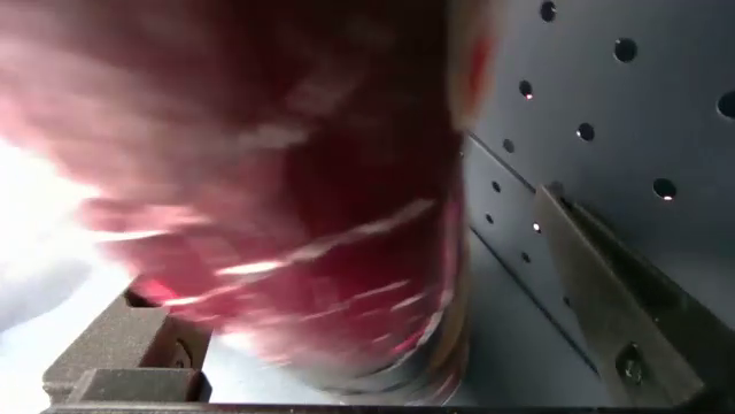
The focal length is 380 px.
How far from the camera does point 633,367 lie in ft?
0.252

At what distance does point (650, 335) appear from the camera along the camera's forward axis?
72mm

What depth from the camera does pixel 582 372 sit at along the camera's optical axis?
0.155 metres

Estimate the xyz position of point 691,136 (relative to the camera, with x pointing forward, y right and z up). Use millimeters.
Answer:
(84, 74, 15)

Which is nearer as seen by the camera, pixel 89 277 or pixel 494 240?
pixel 494 240

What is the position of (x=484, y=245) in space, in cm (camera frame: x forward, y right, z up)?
(19.8, 6.2, -2.3)

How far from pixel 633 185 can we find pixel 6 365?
30.1cm

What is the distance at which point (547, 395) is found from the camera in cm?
16.6

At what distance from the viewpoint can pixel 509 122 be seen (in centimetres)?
13.7

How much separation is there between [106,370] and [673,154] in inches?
4.98

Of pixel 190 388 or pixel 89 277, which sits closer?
pixel 190 388

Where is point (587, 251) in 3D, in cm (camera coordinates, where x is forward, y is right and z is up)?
(9.2, 5.4, -1.2)

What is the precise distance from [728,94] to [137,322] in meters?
0.126

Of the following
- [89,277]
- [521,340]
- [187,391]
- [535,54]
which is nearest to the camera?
[187,391]

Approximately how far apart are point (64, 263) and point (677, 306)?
30.3cm

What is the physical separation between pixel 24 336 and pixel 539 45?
292 mm

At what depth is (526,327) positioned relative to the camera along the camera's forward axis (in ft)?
0.582

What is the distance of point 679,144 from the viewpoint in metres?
0.087

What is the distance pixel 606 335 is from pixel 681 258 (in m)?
0.034

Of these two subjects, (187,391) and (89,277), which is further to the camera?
(89,277)

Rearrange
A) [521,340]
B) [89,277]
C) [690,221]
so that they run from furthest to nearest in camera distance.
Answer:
[89,277] → [521,340] → [690,221]

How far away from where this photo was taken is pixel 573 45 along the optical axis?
0.101 metres

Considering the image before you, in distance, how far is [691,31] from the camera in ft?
0.251
